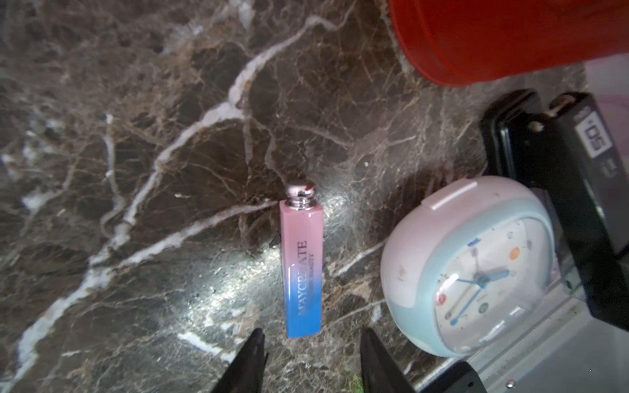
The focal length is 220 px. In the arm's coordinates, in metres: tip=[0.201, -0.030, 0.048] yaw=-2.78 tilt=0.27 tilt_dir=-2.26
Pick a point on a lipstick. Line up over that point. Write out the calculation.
Lipstick: pixel (301, 269)
Spot straight below the gripper: (304, 288)
Offset right in the image: about -0.001 m
Offset up in the image: about 0.011 m
Image right, in the arm's axes = (cos(yaw), sin(yaw)) = (cos(-2.78), sin(-2.78)) = (-0.935, -0.354)
Image up, in the arm's axes = (-sin(yaw), cos(yaw)) = (0.354, -0.935)
Move = offset right * image right + offset up * image up = -0.001 * (-0.935, -0.354) + 0.011 * (0.354, -0.935) = (0.005, -0.010) m
Target = tip + move = (0.201, -0.030) + (0.005, -0.010) = (0.206, -0.040) m
Distance to move = sqrt(0.005^2 + (-0.010)^2) = 0.011 m
Lined up already (within 0.02 m)? 0.011 < 0.02, so yes
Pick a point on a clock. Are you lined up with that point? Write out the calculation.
Clock: pixel (469, 265)
Spot straight below the gripper: (304, 288)
Offset right in the image: about 0.095 m
Offset up in the image: about 0.003 m
Image right, in the arm's axes = (cos(yaw), sin(yaw)) = (cos(-2.78), sin(-2.78)) = (-0.935, -0.354)
Image up, in the arm's axes = (-sin(yaw), cos(yaw)) = (0.354, -0.935)
Move = offset right * image right + offset up * image up = 0.095 * (-0.935, -0.354) + 0.003 * (0.354, -0.935) = (-0.088, -0.036) m
Target = tip + move = (0.201, -0.030) + (-0.088, -0.036) = (0.113, -0.066) m
Distance to move = sqrt((-0.088)^2 + (-0.036)^2) = 0.095 m
Lined up (within 0.02 m)? 0.095 >= 0.02, so no
